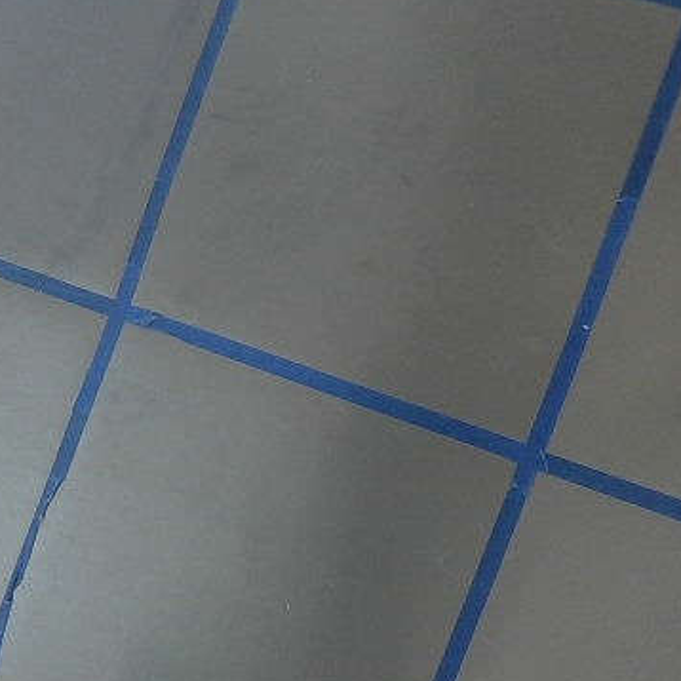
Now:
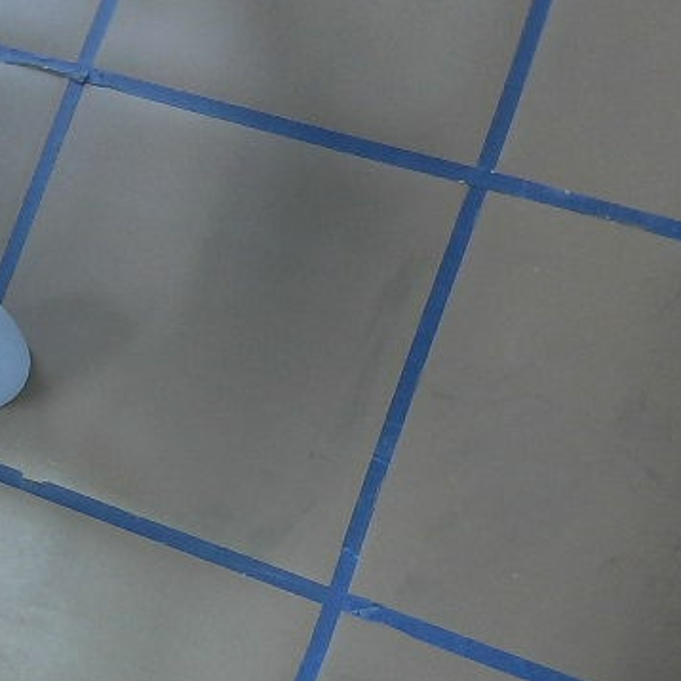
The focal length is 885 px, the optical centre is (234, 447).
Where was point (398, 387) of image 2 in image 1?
[182, 110]
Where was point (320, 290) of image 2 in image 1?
[115, 21]
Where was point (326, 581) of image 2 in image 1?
[112, 294]
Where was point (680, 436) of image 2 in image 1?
[434, 144]
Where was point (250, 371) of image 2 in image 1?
[51, 103]
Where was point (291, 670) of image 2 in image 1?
[80, 377]
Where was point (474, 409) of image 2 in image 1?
[249, 128]
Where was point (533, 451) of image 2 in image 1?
[300, 165]
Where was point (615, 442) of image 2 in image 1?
[374, 152]
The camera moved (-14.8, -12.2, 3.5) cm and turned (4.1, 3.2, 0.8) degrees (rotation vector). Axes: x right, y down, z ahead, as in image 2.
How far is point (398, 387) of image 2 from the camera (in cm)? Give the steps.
In image 1: (182, 110)
Lens distortion: small
With the camera's turn undone = (182, 110) rotated by (-4.1, -3.2, -0.8) degrees = (130, 180)
Shift in x = 130 − 398 = -268 px
Pixels from centre = 130 − 234 = -104 px
Depth = (focal length × move right − pixels from centre × move ahead) ÷ shift = (885 × (-14.8) − (-104) × 3.5) ÷ (-268) = (-13098 − (-364)) ÷ (-268) = -12734 ÷ (-268) = 47.5 cm
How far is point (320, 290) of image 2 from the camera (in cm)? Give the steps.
In image 1: (115, 21)
Lens distortion: small
With the camera's turn undone = (115, 21) rotated by (-4.1, -3.2, -0.8) degrees = (63, 95)
Shift in x = 63 − 320 = -257 px
Pixels from centre = 63 − 234 = -171 px
Depth = (focal length × move right − pixels from centre × move ahead) ÷ shift = (885 × (-14.8) − (-171) × 3.5) ÷ (-257) = (-13098 − (-598.5)) ÷ (-257) = -12499.5 ÷ (-257) = 48.6 cm
